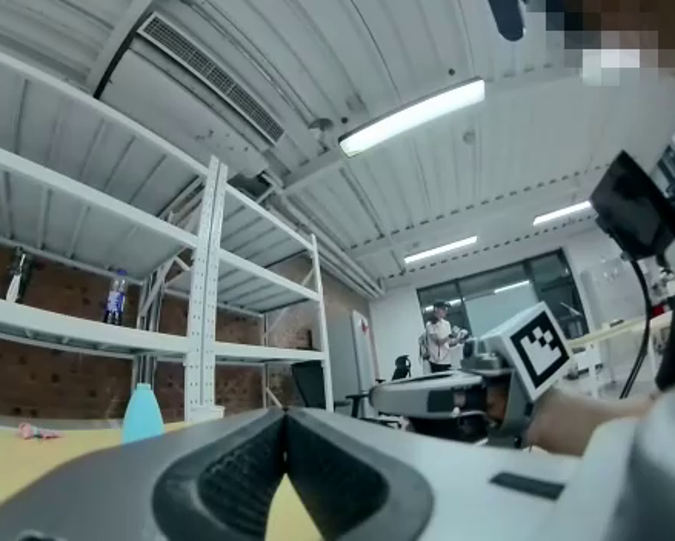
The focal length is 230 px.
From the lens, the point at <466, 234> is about 415.0 centimeters away.
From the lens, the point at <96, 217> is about 56.7 centimeters away.
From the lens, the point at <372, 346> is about 513.3 centimeters away.
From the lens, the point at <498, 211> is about 322.8 centimeters away.
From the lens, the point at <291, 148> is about 211.7 centimeters away.
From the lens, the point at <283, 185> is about 232.4 centimeters away.
